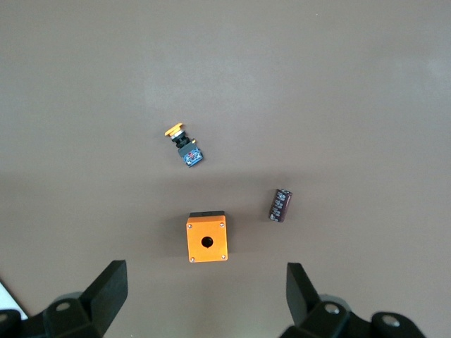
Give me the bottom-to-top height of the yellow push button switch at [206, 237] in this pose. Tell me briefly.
It stands 6.3 centimetres high.

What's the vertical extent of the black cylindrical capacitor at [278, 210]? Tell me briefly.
Its top is 2.8 centimetres up.

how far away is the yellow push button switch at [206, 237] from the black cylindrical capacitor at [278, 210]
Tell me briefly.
~14.9 centimetres

